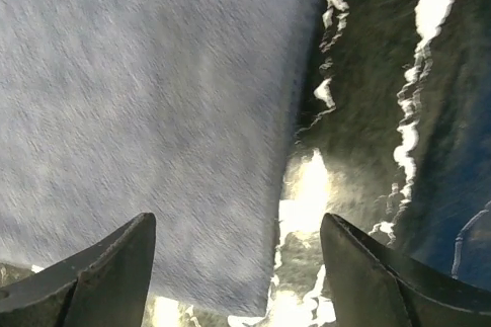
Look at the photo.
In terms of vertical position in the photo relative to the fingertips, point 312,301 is further down.
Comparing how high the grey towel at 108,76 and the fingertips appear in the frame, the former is higher.
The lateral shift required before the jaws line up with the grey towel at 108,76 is 6.0 centimetres to the left.
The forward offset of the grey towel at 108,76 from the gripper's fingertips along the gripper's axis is 7.2 centimetres.
